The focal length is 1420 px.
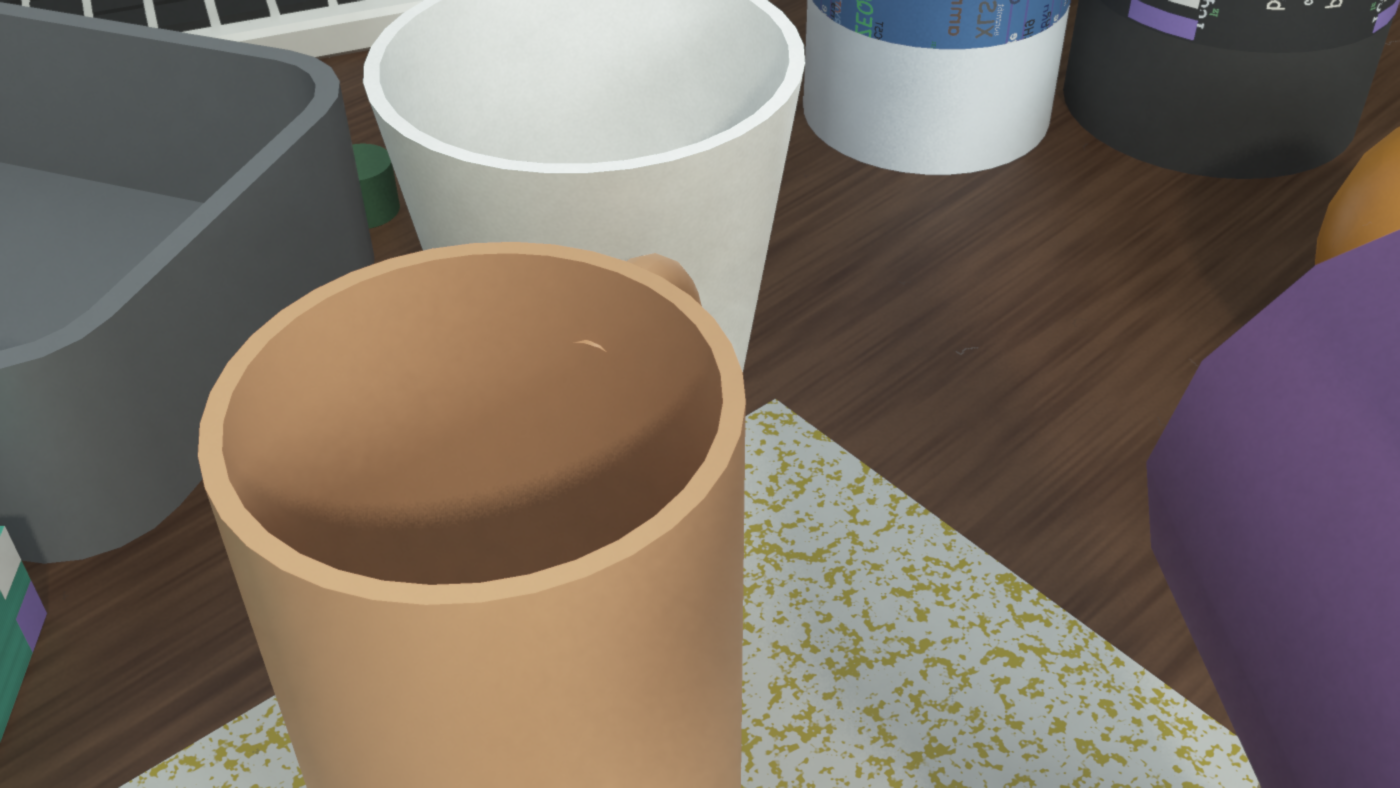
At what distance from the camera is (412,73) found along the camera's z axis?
298mm

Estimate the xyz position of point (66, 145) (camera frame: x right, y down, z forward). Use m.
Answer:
(-0.181, -0.071, 0.406)

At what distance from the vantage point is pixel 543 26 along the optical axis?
1.044ft

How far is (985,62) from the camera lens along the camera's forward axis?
392 millimetres

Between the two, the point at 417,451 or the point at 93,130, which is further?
the point at 93,130

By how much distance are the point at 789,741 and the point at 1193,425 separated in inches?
5.74

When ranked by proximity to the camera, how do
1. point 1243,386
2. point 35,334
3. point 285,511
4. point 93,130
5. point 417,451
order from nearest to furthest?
point 1243,386, point 285,511, point 417,451, point 35,334, point 93,130

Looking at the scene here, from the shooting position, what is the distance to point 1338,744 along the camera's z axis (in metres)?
0.12

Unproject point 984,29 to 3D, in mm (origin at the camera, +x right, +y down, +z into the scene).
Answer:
(77, -99, 385)

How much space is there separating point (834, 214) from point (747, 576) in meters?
0.14

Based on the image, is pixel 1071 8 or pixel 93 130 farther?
pixel 1071 8

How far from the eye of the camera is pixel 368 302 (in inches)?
8.39

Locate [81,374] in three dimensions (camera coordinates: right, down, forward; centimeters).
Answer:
(-12.2, -0.4, 28.0)

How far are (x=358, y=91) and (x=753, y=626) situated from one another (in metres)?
0.25

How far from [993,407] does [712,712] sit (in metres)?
0.15

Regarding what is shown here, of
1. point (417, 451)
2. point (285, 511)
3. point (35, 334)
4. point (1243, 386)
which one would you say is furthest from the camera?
point (35, 334)

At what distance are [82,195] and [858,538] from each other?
0.25 meters

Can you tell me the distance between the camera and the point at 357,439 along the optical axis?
22.6 cm

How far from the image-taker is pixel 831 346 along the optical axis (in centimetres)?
35.6

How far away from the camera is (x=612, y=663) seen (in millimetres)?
179

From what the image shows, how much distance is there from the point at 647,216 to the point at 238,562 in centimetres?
10.9

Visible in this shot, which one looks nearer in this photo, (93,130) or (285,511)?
(285,511)

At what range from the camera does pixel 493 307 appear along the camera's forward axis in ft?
0.73
